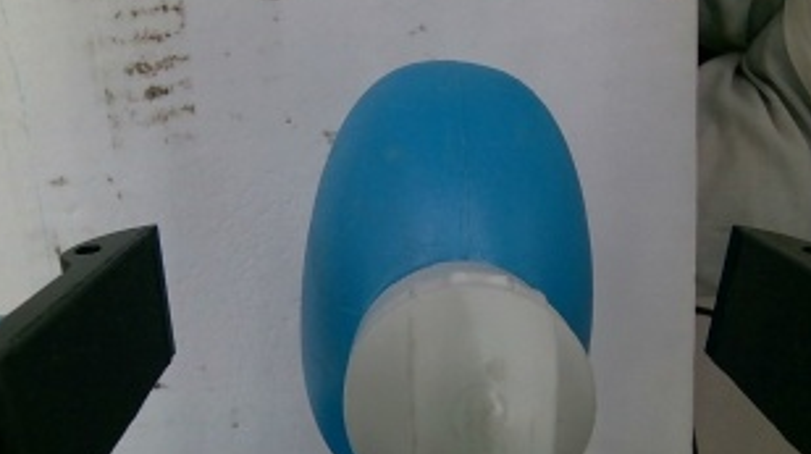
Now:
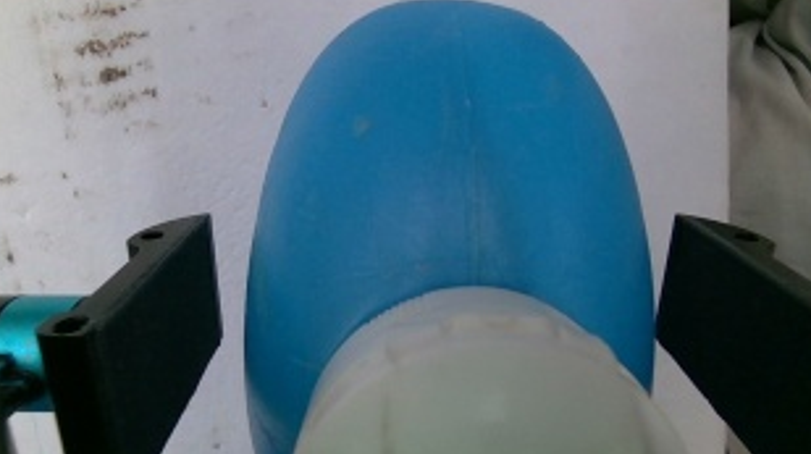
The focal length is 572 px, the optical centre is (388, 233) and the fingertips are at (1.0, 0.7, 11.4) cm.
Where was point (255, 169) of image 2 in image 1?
[280, 178]
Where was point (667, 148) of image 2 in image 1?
[642, 169]
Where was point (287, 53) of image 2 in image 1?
[311, 78]
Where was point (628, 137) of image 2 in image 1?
[589, 162]
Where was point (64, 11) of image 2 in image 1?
[116, 36]
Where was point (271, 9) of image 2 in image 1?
[298, 39]
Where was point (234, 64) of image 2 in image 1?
[264, 86]
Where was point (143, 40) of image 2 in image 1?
[184, 63]
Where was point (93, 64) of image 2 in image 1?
[139, 82]
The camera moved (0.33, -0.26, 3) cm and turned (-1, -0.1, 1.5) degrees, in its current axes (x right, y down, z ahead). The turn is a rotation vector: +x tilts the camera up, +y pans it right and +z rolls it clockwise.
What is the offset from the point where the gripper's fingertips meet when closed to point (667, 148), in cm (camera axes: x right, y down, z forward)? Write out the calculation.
Match in image 1: (642, 169)
Lens distortion: small
Without the rotation = (642, 169) rotated by (1, 0.1, -1.5) degrees = (642, 152)
Disparity in x = 642 - 667 = -25 px
Pixels from centre = 642 - 388 = 254 px
Depth = (focal length * move right - pixels from centre * move ahead) / disparity = (572 * 0.33 - 254 * 3) / (-25) = (188.76 - 762) / (-25) = -573.24 / (-25) = 22.9 cm
Right of the camera: about 11.3 cm
Down from the camera: about -3.5 cm
Offset = (right, down, depth) - fingertips = (11.3, -3.5, 22.9) - (1.0, 0.7, 11.4) = (10.3, -4.2, 11.5) cm
Between the fingers? no
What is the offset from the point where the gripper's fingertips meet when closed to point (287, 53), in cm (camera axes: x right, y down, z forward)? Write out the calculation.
Match in image 1: (311, 78)
Lens distortion: small
Without the rotation = (311, 78) rotated by (1, 0.1, -1.5) degrees = (307, 69)
Disparity in x = 307 - 287 = 20 px
Pixels from centre = 307 - 388 = -81 px
Depth = (focal length * move right - pixels from centre * move ahead) / disparity = (572 * 0.33 - (-81) * 3) / 20 = (188.76 - (-243)) / 20 = 431.76 / 20 = 21.6 cm
Right of the camera = (x - centre x) * depth / focal length = (287 - 388) * 21.6 / 572 = -3.8 cm
Down from the camera = (y - centre y) * depth / focal length = (53 - 233) * 21.6 / 572 = -6.8 cm
Offset = (right, down, depth) - fingertips = (-3.8, -6.8, 21.6) - (1.0, 0.7, 11.4) = (-4.8, -7.5, 10.2) cm
Between the fingers? no
